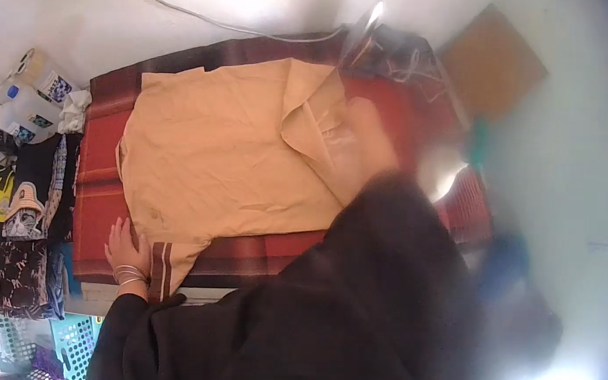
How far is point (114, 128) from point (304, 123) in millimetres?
473

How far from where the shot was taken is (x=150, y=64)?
0.600 meters

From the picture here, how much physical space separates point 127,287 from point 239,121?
418 mm

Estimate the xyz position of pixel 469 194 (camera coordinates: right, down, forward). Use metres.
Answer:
(0.400, 0.007, 0.559)

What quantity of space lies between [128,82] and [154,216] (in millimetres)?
404

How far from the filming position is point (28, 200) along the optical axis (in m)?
0.383

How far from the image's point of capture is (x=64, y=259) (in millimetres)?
453

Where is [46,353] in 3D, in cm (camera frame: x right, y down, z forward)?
(-110.7, 76.2, 62.0)

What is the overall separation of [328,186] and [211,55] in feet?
1.451

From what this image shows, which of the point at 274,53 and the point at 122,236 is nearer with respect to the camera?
the point at 122,236

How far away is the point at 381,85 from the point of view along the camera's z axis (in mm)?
606

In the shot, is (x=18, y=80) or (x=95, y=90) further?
(x=95, y=90)

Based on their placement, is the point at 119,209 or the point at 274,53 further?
the point at 274,53

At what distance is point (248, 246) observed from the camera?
506 millimetres

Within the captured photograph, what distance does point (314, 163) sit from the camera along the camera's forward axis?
0.551 metres

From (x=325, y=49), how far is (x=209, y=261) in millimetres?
575

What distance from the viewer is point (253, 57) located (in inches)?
23.86

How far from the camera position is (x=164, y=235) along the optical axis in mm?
484

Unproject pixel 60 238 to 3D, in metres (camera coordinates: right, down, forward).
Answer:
(-0.610, 0.123, 0.473)

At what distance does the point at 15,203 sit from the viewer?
0.375 meters

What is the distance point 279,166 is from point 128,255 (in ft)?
1.191
